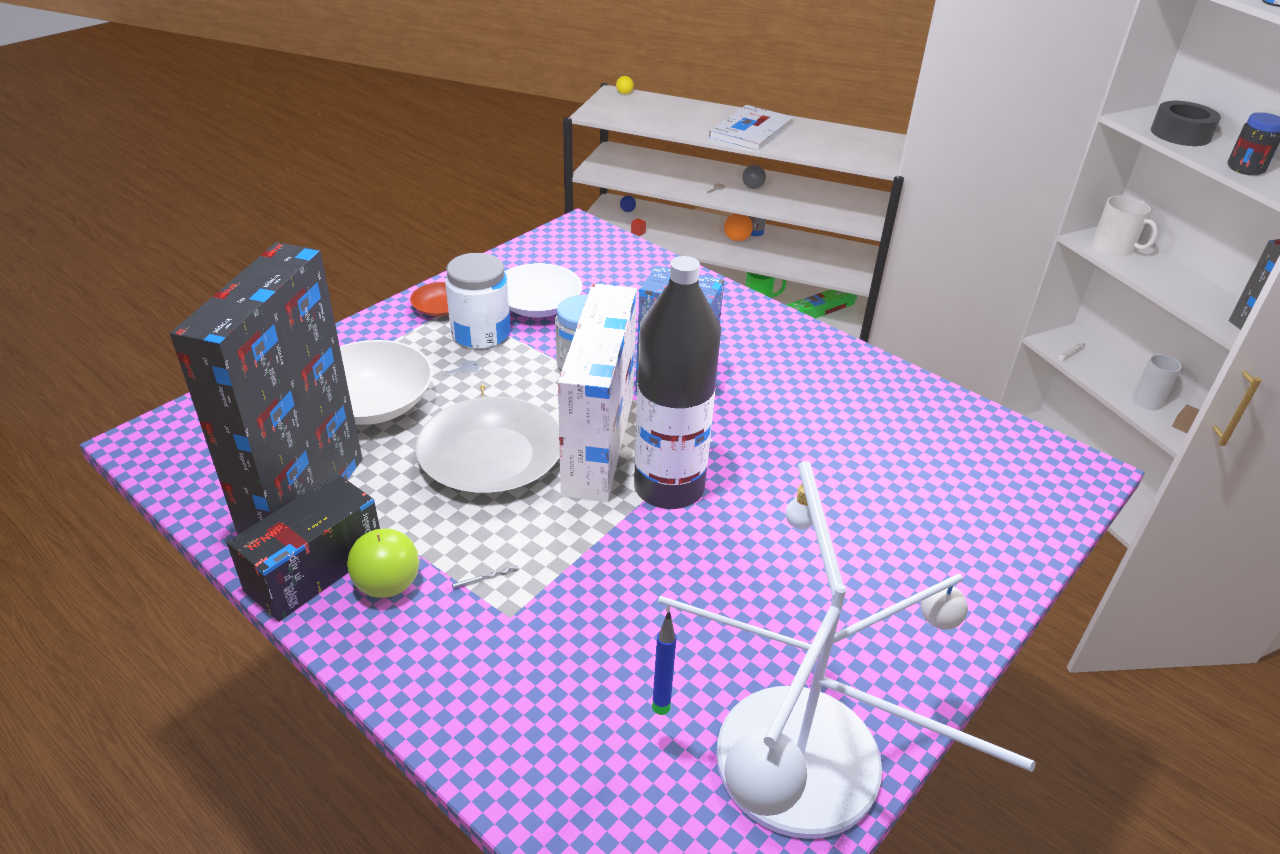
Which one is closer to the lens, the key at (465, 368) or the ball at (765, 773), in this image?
The ball sits closer.
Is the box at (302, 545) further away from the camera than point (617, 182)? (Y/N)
N.
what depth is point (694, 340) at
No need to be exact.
1.0 meters from the camera.
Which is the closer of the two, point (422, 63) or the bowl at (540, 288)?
The closer one is the bowl at (540, 288).
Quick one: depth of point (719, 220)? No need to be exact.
Maybe 2.5 meters.
